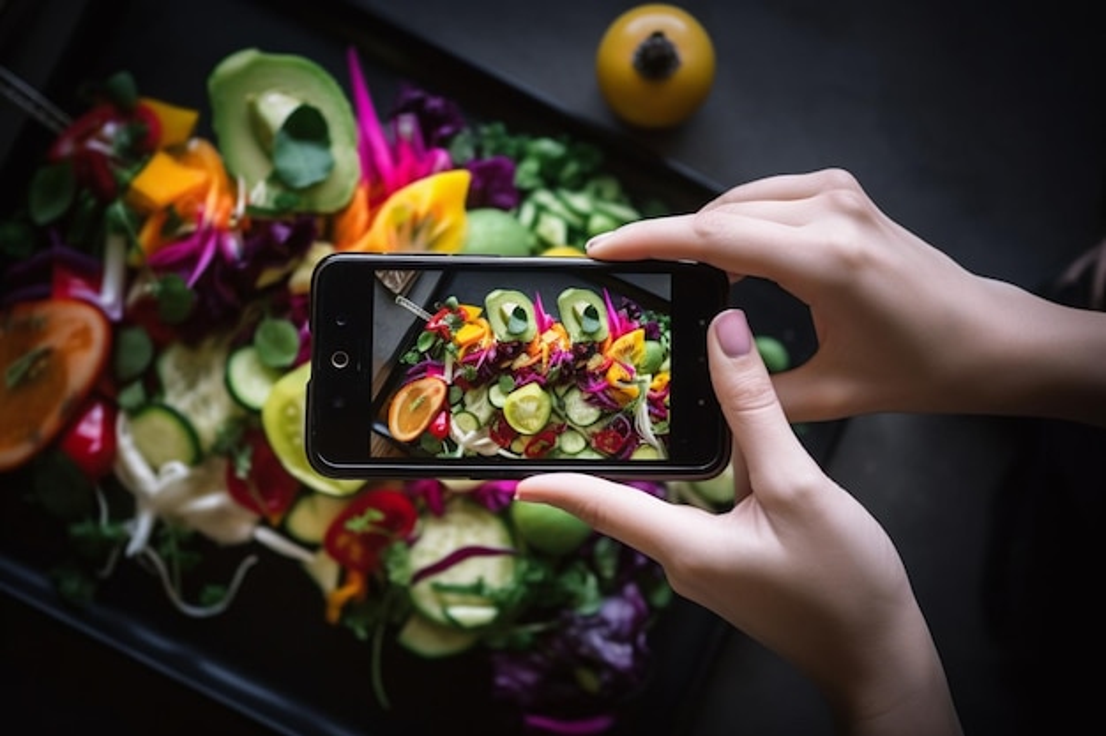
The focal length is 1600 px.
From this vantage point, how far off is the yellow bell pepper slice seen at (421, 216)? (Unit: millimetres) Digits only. 667
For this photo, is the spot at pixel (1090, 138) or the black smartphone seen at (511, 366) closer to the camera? black smartphone seen at (511, 366)
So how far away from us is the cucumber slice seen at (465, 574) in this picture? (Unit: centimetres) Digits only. 67.5
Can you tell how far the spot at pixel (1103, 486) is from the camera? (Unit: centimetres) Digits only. 67.1
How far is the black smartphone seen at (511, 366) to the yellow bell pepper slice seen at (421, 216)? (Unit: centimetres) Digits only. 13.1
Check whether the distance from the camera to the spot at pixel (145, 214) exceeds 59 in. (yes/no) no
